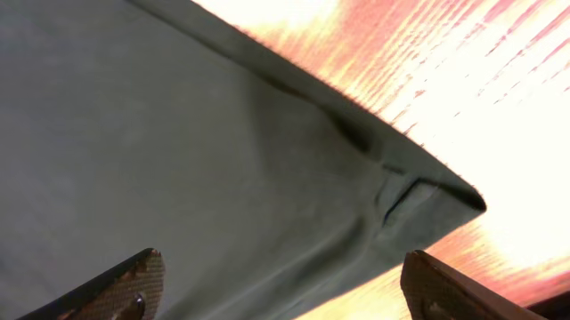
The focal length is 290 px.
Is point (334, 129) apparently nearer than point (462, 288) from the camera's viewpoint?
No

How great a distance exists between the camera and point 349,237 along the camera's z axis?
0.207 metres

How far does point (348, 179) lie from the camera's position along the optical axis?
0.582 feet

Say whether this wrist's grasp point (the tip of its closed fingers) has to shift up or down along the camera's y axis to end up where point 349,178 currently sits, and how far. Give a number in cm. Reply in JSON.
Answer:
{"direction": "up", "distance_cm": 2.3}

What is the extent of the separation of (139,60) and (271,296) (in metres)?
0.223

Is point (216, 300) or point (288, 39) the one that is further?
point (216, 300)

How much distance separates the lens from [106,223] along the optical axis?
242 millimetres

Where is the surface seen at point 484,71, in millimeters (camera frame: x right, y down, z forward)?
(92, -40, 131)

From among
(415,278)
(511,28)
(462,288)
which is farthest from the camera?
(511,28)

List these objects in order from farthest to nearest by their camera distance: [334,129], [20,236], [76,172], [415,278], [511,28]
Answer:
[20,236], [76,172], [334,129], [511,28], [415,278]

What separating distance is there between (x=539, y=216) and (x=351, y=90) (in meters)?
0.141

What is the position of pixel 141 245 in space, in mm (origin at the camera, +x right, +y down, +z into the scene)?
(-124, 77, 252)

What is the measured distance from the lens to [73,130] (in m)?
0.189

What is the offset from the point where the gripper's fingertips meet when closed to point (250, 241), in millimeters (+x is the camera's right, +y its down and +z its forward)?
(-25, 30, 131)

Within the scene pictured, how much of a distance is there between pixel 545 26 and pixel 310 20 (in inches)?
3.80

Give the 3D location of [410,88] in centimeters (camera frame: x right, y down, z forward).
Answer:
(6.2, -3.4, 14.0)

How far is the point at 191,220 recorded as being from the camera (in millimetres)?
223

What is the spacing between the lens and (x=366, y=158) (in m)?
0.167

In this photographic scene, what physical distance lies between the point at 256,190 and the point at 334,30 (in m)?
0.110

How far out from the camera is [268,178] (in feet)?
0.613

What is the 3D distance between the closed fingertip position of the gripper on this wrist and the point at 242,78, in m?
0.097

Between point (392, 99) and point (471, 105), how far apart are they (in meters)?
0.038

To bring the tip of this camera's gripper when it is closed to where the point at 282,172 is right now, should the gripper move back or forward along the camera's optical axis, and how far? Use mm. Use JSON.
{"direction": "forward", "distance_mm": 87}

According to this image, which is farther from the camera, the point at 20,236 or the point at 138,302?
the point at 20,236

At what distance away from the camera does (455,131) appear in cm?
14.9

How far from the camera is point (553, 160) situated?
0.494 feet

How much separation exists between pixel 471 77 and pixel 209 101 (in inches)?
5.19
